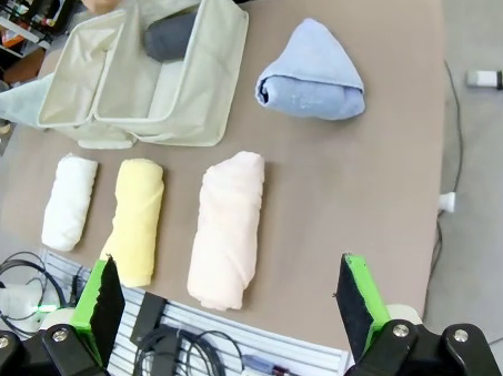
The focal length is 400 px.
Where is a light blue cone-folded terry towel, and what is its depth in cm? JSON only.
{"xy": [313, 80], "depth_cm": 51.0}
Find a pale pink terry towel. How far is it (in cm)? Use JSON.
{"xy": [222, 271], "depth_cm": 56.6}
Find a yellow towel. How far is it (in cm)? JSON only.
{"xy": [130, 244], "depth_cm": 68.3}
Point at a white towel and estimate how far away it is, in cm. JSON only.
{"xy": [67, 210], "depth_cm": 81.7}
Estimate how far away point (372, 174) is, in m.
0.557
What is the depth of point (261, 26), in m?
0.751
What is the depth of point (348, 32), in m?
0.645
